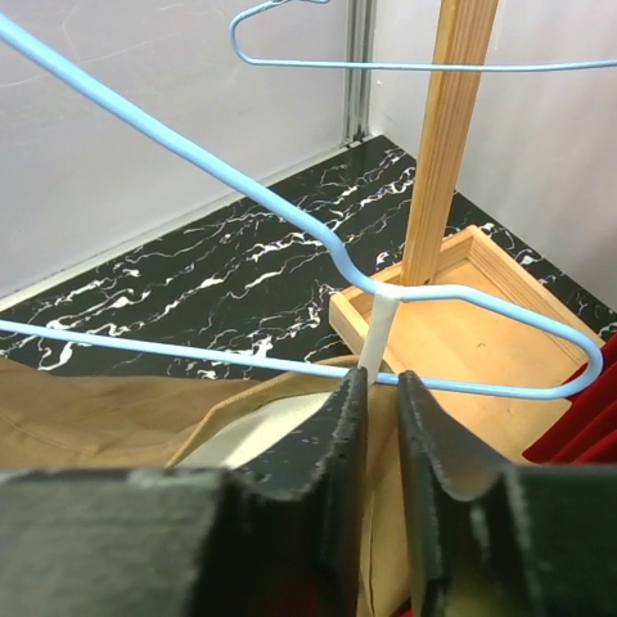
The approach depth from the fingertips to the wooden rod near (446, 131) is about 34 centimetres.
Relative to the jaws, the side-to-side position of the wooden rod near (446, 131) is 6 centimetres right.
